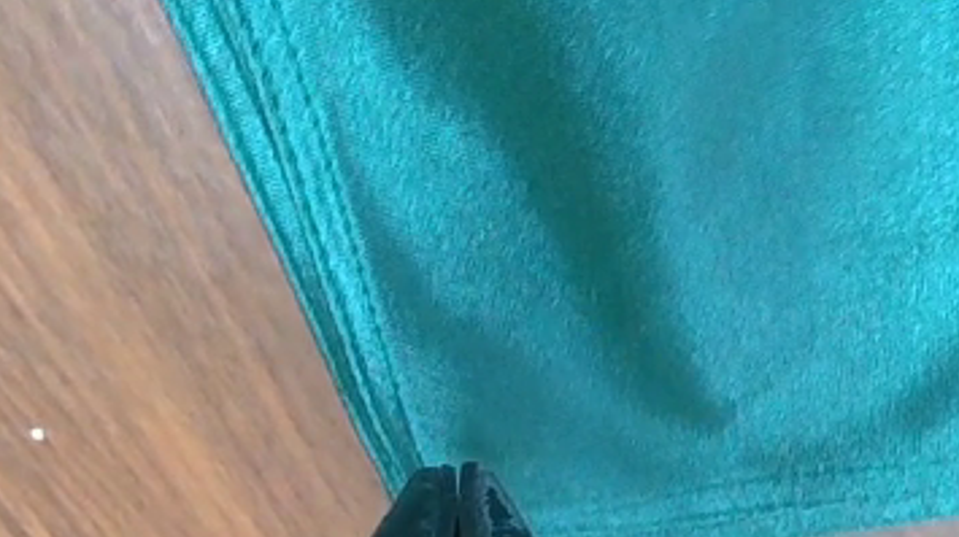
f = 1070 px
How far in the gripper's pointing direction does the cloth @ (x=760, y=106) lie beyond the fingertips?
0.023 m.
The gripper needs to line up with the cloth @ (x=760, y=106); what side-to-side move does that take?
Right 0.037 m.
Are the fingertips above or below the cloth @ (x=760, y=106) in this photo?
Below.
